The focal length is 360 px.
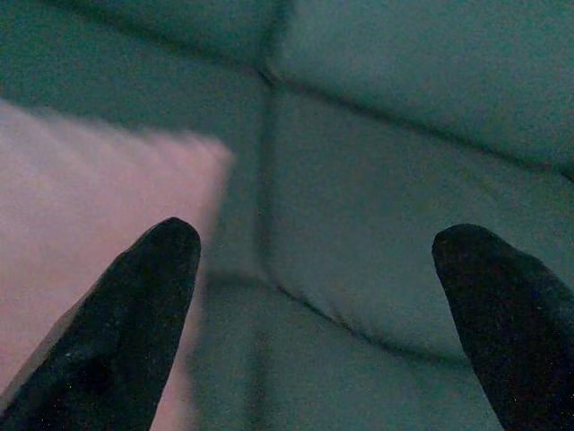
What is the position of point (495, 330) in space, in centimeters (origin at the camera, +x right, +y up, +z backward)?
(4.3, -2.5, -7.5)

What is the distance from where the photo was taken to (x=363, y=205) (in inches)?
13.27

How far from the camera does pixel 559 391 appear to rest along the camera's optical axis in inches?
2.42

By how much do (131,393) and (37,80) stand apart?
282 mm

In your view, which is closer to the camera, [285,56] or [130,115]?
[130,115]

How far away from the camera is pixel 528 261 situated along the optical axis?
0.073m

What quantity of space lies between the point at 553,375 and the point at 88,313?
0.263ft

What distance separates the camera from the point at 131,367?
63 millimetres

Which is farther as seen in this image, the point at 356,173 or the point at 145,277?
the point at 356,173

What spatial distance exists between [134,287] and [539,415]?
3.03 inches

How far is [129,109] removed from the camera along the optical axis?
0.917ft

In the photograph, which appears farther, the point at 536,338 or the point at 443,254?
the point at 443,254

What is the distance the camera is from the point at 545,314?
0.202ft

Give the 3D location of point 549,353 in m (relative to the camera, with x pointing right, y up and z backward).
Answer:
(0.044, -0.024, -0.062)

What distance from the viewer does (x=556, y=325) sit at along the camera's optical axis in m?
0.061

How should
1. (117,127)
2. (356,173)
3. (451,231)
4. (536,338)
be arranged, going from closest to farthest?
1. (536,338)
2. (451,231)
3. (117,127)
4. (356,173)

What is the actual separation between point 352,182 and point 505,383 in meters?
0.285

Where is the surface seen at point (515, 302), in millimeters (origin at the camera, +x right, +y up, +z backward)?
(42, -17, -68)

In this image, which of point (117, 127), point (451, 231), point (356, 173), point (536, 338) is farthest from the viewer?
point (356, 173)

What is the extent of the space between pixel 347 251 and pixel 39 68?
0.276 m

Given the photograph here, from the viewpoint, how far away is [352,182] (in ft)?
1.150

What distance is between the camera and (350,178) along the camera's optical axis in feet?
1.156
